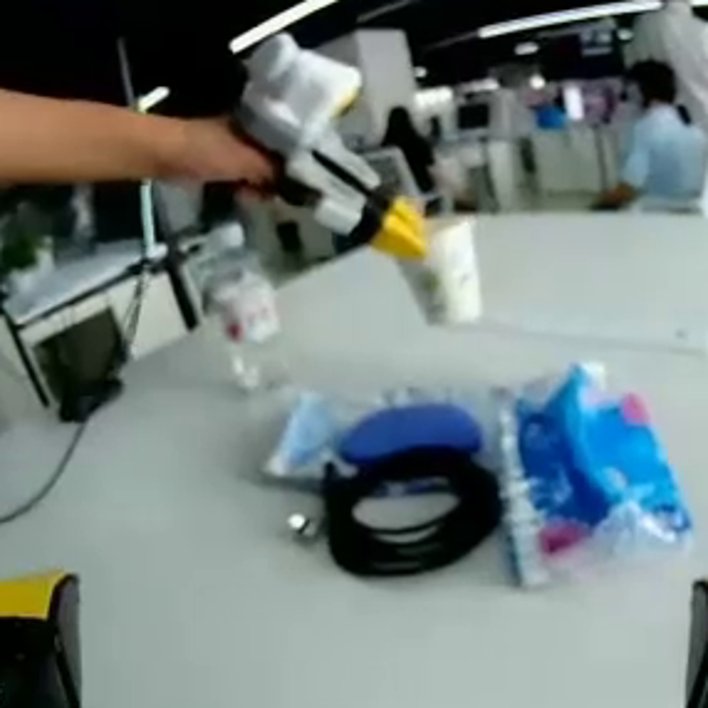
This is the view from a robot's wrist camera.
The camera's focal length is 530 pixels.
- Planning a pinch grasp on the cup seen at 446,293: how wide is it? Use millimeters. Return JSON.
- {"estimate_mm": 60}
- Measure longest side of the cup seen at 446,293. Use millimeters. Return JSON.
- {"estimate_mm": 85}
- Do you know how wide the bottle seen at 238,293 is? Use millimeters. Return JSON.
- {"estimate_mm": 63}
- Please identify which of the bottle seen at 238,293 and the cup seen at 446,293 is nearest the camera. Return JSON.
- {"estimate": "cup"}
